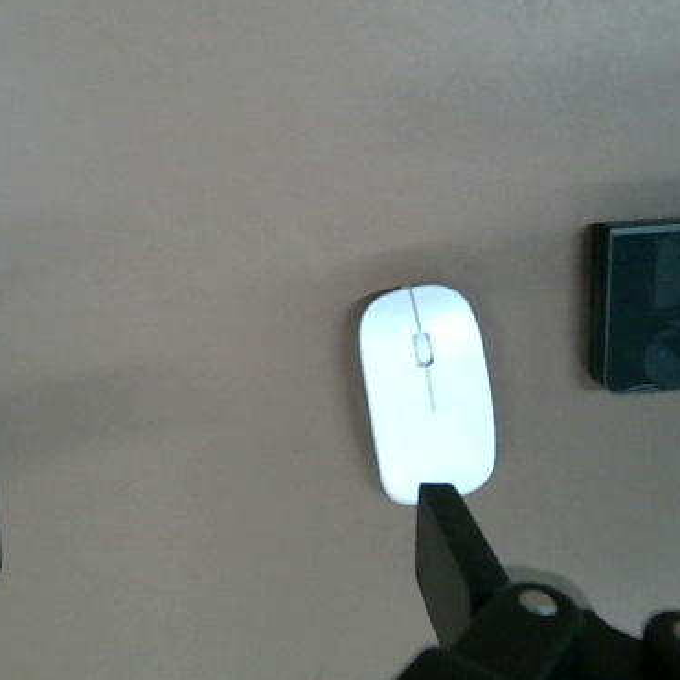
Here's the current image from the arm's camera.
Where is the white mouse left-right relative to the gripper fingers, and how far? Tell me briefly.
Roughly 89 mm right for the white mouse.

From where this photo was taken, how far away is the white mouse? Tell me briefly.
The camera is 328 mm from the white mouse.

